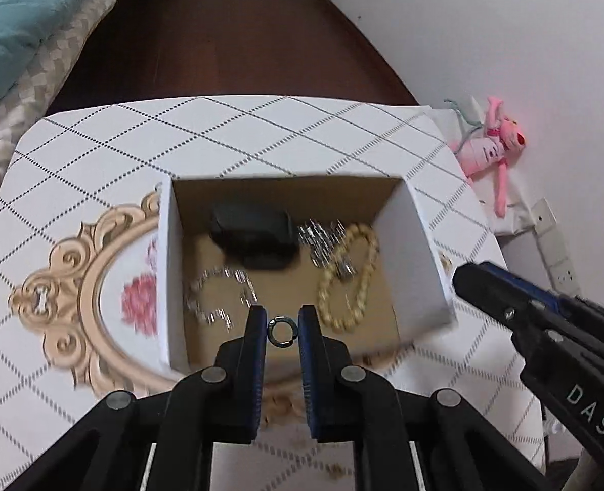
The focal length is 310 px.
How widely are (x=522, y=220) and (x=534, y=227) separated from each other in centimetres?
4.4

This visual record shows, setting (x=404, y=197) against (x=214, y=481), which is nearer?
(x=214, y=481)

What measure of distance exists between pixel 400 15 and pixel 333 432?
1440 mm

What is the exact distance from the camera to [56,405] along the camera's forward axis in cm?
15.5

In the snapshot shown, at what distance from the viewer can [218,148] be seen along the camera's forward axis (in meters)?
0.292

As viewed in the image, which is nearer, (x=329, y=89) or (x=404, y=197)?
(x=404, y=197)

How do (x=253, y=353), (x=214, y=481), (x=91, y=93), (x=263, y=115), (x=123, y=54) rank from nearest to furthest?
(x=253, y=353), (x=214, y=481), (x=263, y=115), (x=91, y=93), (x=123, y=54)

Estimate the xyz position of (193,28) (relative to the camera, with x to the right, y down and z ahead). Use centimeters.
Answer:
(-51.5, -107.1, 118.9)

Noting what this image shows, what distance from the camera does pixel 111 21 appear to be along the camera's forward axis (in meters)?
1.131

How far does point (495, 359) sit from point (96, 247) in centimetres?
38.9

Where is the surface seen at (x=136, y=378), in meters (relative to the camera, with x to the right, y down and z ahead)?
(-0.117, 0.097, 0.186)

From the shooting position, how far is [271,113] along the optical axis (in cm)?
33.2

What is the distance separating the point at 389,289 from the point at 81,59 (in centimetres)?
152.6

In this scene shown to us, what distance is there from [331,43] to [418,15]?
1.825 feet

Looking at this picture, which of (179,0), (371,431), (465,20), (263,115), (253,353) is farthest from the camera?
(179,0)

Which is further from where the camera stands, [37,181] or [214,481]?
[37,181]

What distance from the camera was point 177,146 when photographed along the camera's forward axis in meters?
0.283

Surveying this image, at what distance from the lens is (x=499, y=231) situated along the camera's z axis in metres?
0.700

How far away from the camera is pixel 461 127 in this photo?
2.606ft

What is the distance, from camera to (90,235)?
8.74 inches

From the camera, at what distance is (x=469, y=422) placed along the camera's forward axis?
0.054m

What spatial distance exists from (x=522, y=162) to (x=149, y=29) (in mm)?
1674

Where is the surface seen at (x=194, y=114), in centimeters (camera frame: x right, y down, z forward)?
(-11.7, -14.5, 30.7)
